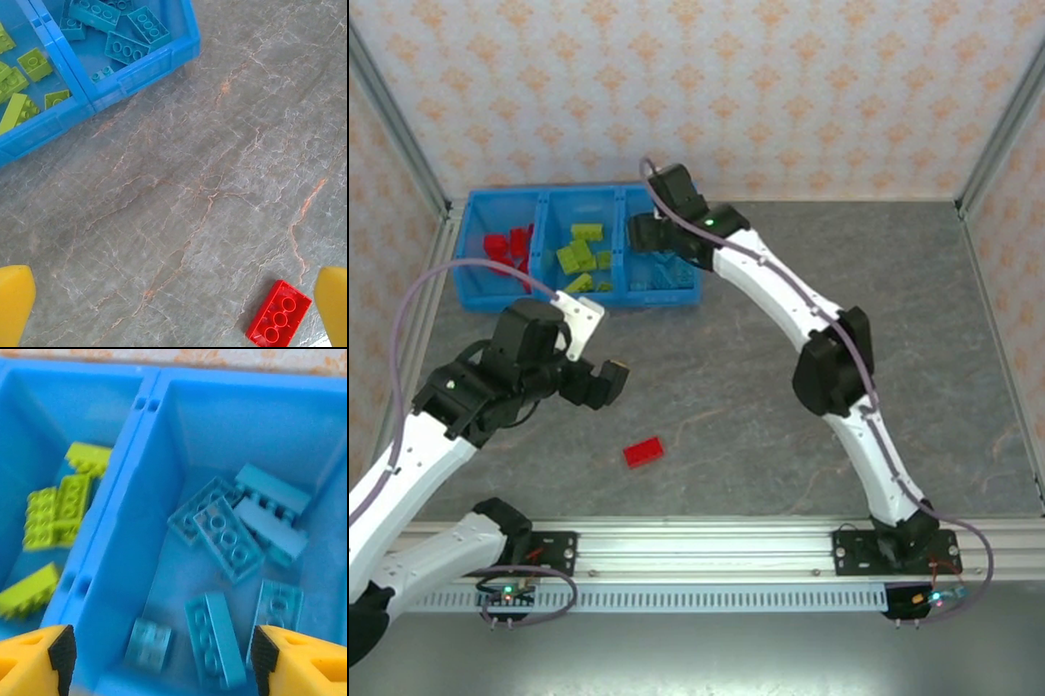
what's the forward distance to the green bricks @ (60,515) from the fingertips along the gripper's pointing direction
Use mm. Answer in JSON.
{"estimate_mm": 211}
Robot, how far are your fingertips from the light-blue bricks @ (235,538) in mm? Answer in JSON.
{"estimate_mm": 170}
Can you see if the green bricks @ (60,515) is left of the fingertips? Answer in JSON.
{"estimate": true}
